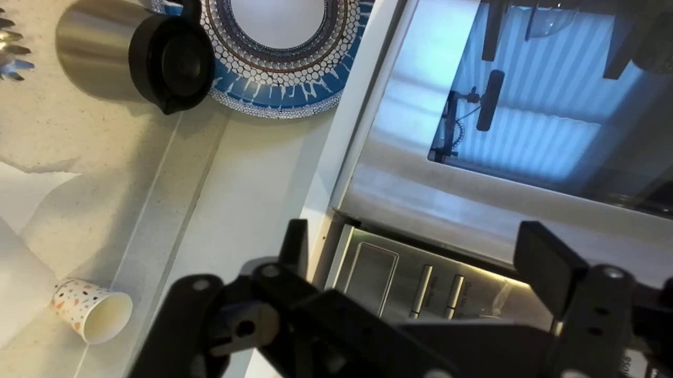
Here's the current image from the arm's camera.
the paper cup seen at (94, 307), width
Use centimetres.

Roughly 8.2 centimetres.

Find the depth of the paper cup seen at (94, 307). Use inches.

Roughly 24.8 inches.

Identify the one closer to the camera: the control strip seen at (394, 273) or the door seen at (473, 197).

The door.

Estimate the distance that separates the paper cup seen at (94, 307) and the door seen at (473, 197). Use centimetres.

Roughly 65.0 centimetres.

